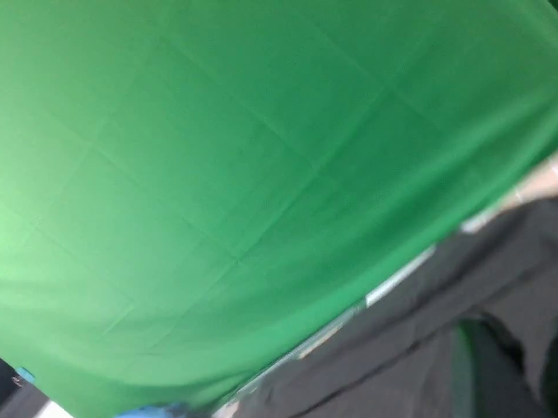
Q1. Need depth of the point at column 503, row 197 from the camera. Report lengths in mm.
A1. 567 millimetres

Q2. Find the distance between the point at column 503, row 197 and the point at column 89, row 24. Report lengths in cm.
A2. 46.1 centimetres

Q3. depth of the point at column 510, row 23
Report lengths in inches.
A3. 19.7 inches

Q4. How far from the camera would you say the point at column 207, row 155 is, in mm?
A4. 587 millimetres

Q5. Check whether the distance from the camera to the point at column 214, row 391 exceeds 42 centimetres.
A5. yes

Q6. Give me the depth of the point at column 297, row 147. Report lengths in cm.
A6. 57.5 centimetres

